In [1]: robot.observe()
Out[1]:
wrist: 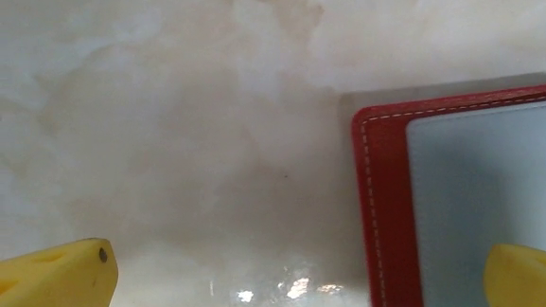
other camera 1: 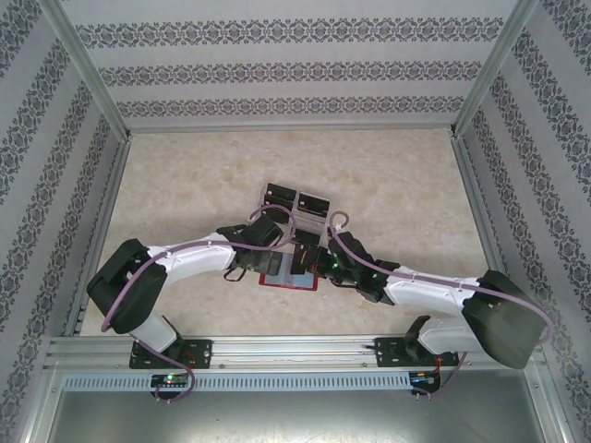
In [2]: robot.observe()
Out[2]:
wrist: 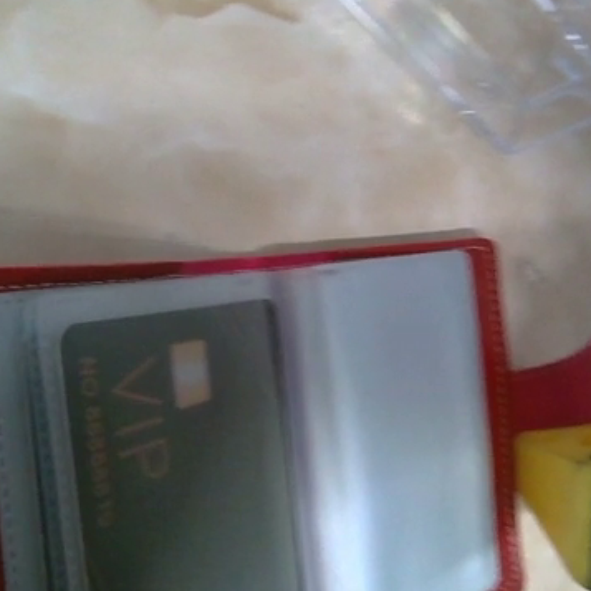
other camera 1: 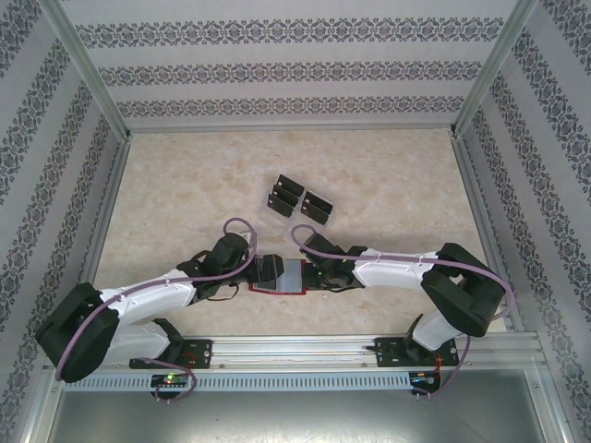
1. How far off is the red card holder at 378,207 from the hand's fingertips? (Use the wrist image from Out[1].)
28 millimeters
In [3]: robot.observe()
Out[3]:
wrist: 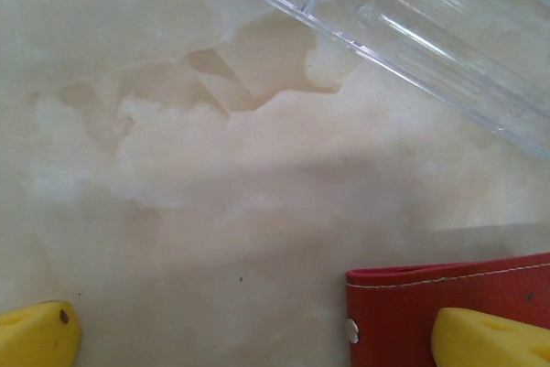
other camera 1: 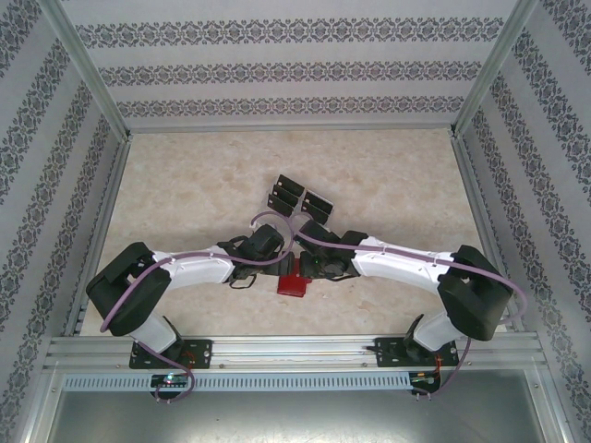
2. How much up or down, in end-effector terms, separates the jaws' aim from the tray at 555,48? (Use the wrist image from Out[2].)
up: 53 millimeters
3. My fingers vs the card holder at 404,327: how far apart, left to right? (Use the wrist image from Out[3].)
right: 41 millimeters
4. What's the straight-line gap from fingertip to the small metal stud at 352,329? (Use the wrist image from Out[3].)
29 millimeters
